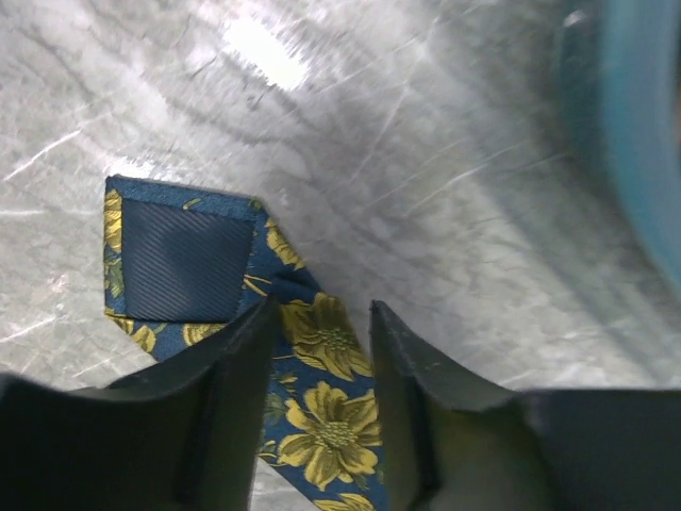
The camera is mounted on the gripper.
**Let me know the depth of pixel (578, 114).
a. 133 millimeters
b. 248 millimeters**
a. 133 millimeters

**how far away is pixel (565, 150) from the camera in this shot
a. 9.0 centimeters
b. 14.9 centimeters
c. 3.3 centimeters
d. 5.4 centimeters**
b. 14.9 centimeters

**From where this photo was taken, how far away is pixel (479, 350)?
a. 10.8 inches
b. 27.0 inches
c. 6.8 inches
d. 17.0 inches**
c. 6.8 inches

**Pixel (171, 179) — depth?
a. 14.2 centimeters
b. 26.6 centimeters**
a. 14.2 centimeters

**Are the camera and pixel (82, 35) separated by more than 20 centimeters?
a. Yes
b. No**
b. No

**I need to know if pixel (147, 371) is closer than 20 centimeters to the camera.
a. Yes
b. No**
a. Yes

